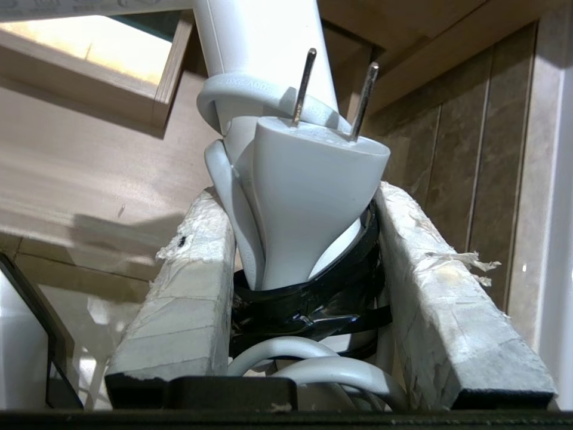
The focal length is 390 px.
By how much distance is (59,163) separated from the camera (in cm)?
49.9

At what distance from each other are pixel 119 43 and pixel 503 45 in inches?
20.10

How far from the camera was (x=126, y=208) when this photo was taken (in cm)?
52.8

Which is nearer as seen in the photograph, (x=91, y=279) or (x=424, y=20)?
(x=424, y=20)

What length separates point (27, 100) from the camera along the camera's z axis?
0.485m

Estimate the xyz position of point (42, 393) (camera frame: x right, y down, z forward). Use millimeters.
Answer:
(-348, 254, 539)

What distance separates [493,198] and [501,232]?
43 mm

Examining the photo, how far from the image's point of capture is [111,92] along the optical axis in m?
0.462

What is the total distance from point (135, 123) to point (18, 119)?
141 millimetres

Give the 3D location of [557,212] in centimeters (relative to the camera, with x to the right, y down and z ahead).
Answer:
(28.7, -0.3, 41.6)

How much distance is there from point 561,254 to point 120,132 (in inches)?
21.70

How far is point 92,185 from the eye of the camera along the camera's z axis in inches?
20.19

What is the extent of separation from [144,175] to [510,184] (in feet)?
1.504

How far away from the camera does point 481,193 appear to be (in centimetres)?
46.1

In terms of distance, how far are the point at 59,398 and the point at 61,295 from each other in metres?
0.176

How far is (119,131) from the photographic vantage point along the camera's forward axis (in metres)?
0.530

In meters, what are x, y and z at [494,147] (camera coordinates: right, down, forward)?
(0.245, -0.080, 0.461)

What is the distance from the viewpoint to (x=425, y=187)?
543 mm

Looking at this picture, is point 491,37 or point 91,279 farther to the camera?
point 91,279

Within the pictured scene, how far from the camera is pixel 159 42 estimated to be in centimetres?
56.5

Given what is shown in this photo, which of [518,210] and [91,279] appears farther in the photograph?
[91,279]
